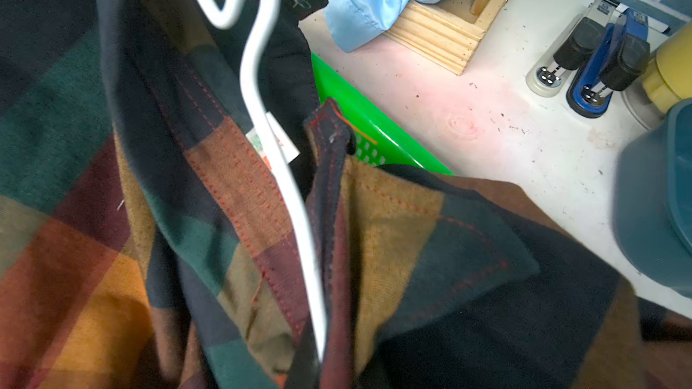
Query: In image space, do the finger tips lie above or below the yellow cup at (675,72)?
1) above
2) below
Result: 2
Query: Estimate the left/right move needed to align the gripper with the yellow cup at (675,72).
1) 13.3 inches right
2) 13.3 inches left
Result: 1
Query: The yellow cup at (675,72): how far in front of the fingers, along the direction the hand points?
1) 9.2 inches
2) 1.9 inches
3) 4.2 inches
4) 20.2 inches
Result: 1
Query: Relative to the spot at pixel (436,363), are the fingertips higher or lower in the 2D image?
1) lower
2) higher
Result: 2
